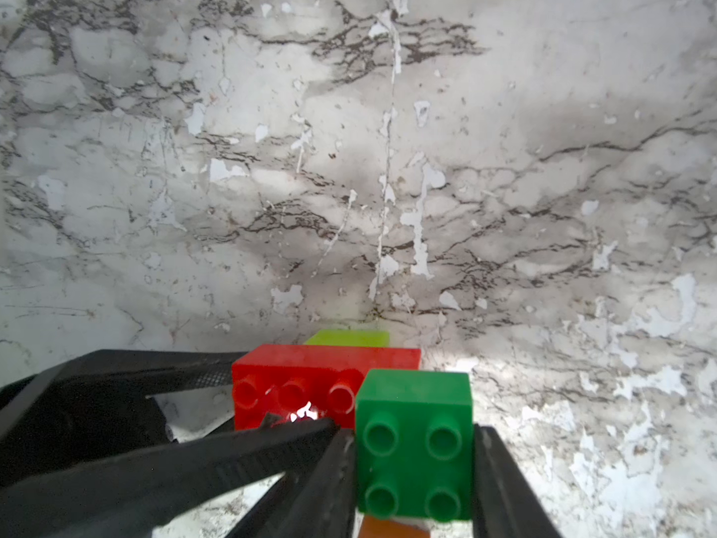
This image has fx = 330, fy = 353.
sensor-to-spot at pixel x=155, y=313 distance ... 17.5 centimetres.
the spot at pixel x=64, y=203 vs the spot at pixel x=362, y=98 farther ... The spot at pixel x=64, y=203.
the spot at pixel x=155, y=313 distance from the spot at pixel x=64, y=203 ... 6.6 centimetres.
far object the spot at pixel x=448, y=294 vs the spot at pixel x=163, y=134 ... The spot at pixel x=163, y=134.
